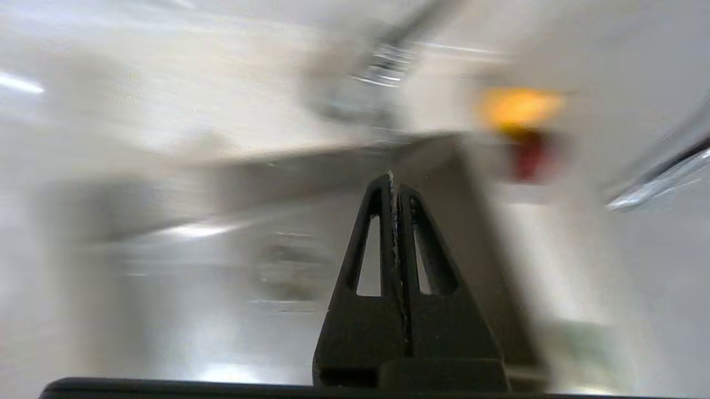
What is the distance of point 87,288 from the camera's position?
24.1 cm

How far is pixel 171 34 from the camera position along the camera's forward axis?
0.306m

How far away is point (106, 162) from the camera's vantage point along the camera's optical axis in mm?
271

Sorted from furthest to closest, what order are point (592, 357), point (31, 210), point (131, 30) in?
point (592, 357) > point (131, 30) > point (31, 210)

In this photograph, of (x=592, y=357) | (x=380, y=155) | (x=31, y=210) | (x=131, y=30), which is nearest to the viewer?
(x=31, y=210)

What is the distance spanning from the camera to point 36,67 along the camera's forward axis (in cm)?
26.2

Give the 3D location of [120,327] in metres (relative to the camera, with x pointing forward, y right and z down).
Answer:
(0.245, -0.162, 0.083)

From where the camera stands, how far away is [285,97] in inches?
15.34

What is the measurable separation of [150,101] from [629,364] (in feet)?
2.413

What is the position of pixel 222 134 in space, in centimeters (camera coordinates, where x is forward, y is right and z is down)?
(33.4, -12.5, -6.6)

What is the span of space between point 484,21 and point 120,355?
52.8cm

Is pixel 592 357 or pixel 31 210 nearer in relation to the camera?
pixel 31 210

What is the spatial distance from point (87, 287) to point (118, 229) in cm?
4.4

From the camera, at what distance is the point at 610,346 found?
57.1 centimetres

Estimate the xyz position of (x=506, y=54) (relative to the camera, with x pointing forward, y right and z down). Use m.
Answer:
(0.586, 0.244, -0.247)

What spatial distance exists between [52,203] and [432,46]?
0.445m

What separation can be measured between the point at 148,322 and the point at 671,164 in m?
0.642

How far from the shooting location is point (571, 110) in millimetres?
567

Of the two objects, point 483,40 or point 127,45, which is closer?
point 127,45

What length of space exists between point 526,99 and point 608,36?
0.133 m

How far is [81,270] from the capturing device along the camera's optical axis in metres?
0.241

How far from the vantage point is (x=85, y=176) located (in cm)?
26.1

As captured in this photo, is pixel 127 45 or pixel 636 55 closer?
pixel 127 45
